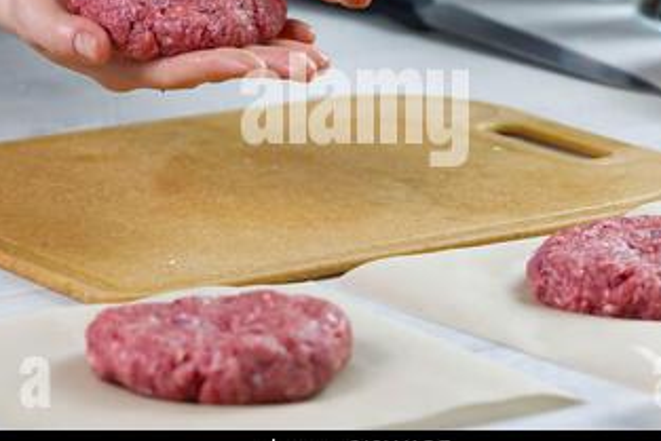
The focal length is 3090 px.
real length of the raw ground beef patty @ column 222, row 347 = 0.4 ft
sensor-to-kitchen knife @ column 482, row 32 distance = 6.0 ft
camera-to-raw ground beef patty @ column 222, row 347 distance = 4.1 ft
